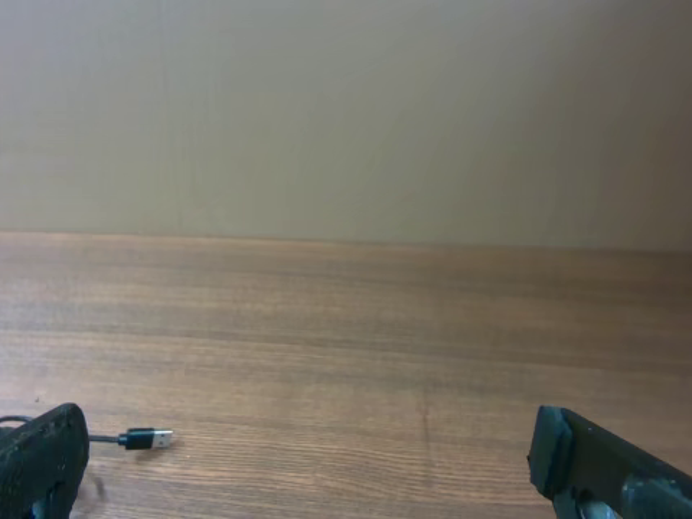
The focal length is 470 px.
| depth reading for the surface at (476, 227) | 63 cm |
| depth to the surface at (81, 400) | 35 cm |
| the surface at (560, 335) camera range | 45 cm |
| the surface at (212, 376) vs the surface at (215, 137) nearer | The surface at (212, 376) |
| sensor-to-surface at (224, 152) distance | 58 cm |
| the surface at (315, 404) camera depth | 36 cm |
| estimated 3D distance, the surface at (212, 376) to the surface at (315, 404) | 9 cm |
